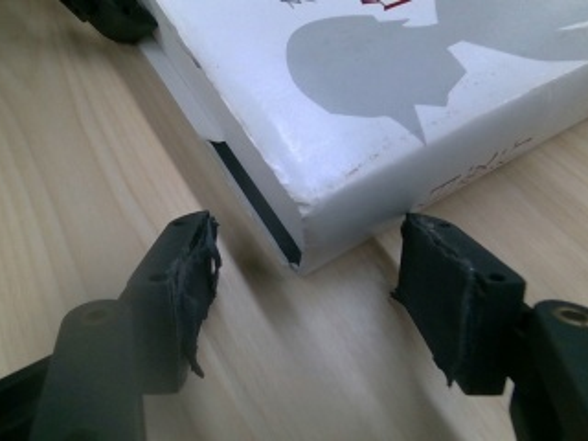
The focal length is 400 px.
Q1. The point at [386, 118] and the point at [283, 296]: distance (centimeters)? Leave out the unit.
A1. 5.3

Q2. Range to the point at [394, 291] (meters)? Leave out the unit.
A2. 0.111

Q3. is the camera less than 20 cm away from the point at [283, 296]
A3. yes

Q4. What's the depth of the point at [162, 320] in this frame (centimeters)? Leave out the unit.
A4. 6.5

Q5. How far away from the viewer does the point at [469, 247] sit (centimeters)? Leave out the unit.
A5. 7.7

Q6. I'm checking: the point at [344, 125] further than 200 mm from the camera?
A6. no

